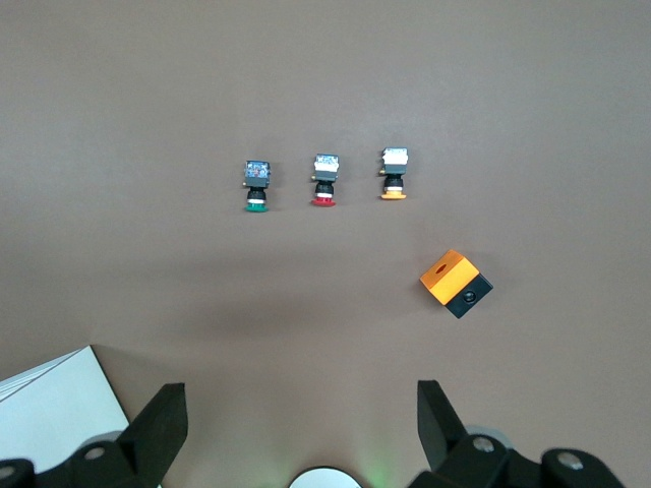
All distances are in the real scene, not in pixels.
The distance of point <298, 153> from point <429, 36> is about 27 cm.
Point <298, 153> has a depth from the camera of 63 cm.
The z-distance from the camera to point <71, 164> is 64 cm.
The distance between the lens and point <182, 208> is 65 cm.
